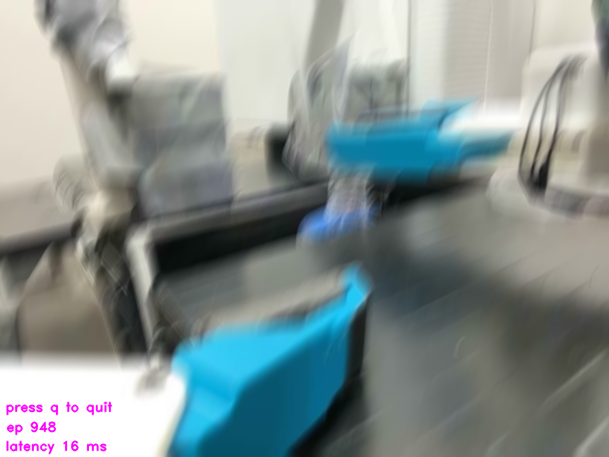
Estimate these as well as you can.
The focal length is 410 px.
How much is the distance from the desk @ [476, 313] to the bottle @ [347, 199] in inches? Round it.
About 7 inches
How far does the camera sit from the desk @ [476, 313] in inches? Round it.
About 8 inches
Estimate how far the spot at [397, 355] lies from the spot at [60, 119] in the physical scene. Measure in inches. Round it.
About 42 inches
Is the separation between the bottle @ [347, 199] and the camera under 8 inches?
Nope
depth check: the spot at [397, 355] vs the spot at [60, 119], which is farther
The spot at [60, 119]
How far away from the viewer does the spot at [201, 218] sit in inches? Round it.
About 15 inches
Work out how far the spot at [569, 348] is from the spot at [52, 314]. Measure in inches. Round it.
About 13 inches
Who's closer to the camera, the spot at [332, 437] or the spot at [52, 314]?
The spot at [332, 437]
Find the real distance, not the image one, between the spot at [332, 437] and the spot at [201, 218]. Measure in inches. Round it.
About 11 inches
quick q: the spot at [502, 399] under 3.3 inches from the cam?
Nope
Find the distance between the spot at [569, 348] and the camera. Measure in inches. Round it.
About 7 inches
